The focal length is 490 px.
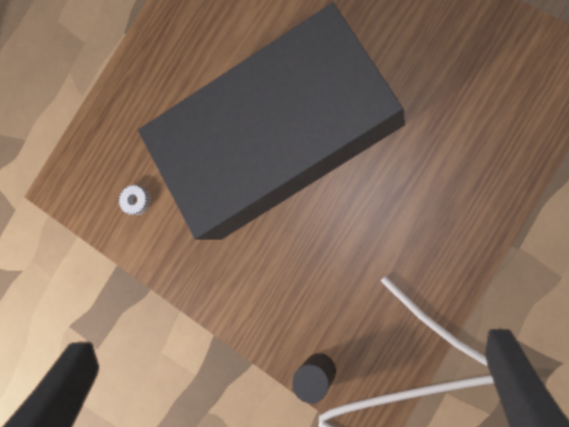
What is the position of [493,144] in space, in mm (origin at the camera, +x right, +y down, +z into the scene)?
(192, -64, 432)

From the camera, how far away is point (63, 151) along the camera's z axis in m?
0.546

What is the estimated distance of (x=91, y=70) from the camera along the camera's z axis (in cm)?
54.3

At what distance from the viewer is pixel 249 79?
428 millimetres

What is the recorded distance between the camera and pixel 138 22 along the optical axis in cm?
53.1

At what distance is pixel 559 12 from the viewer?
1.211 meters

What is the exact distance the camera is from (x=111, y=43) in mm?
538

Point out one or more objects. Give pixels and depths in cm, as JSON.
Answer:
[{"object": "box", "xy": [271, 126], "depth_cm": 42.1}, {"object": "cylinder", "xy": [313, 378], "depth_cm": 42.4}, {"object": "gear", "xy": [141, 202], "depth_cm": 50.8}]

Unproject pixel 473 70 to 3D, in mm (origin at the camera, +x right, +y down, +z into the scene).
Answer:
(178, -134, 439)

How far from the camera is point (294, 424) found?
1.541ft

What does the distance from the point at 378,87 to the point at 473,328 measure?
22.8cm

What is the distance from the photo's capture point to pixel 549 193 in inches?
16.49
